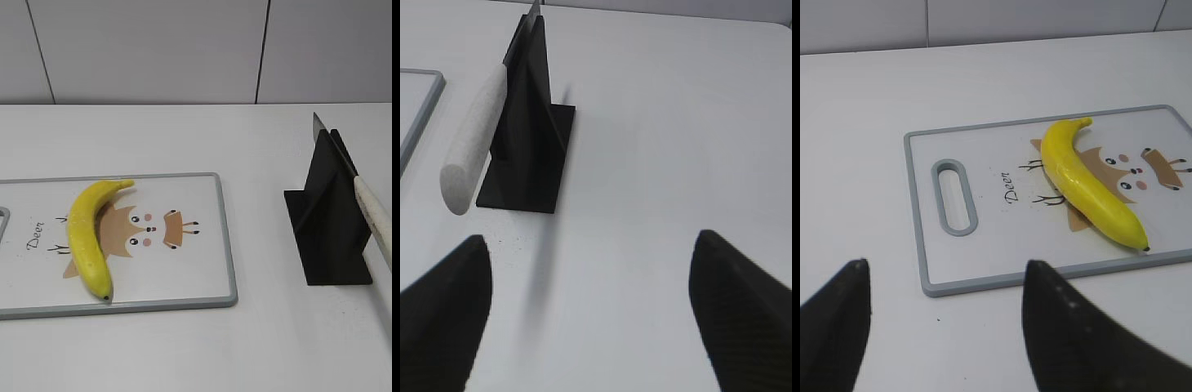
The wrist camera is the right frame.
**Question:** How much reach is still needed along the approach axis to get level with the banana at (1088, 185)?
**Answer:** 28.8 cm.

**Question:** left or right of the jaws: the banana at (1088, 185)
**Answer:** My answer: right.

